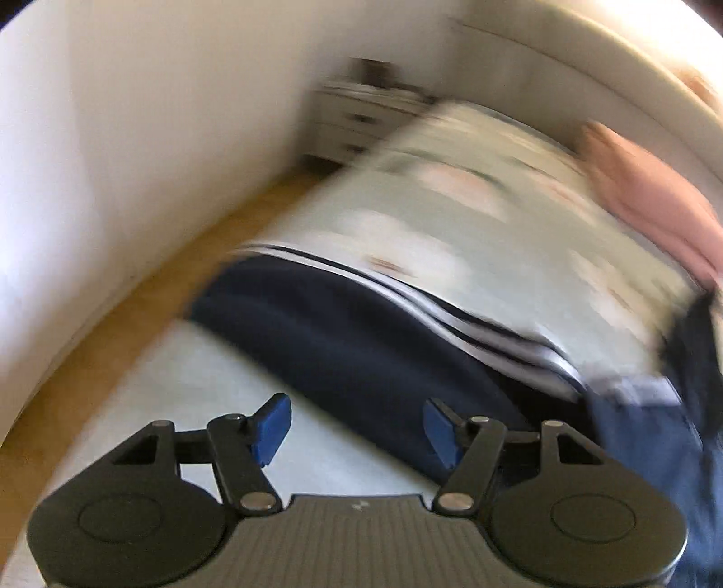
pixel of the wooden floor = (135, 316)
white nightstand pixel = (356, 118)
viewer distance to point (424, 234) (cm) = 39
